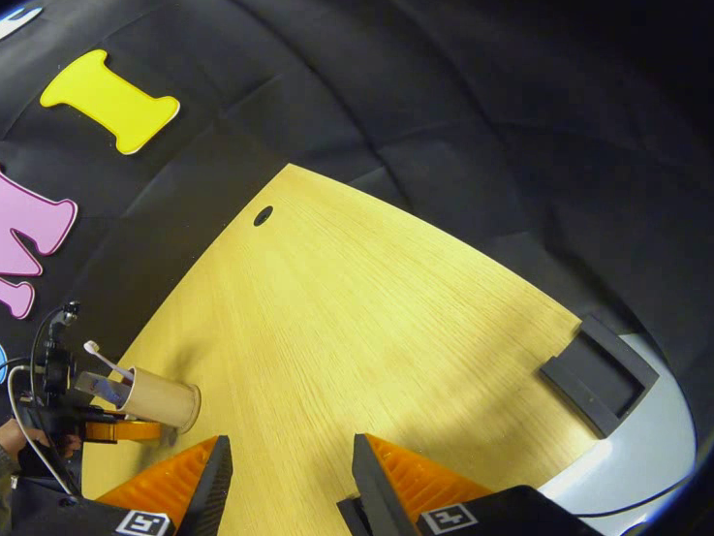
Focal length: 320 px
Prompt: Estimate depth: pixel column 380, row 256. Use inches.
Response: Roughly 13.8 in.

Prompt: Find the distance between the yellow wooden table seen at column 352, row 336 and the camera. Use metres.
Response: Roughly 0.300 m.

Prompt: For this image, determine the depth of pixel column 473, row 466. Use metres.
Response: 0.161 m from the camera.

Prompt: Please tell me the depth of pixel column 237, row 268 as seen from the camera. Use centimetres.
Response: Maybe 54.1 cm.

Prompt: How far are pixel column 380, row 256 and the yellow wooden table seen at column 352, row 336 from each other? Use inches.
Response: My estimate is 4.3 in.

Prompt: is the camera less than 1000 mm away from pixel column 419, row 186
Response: Yes

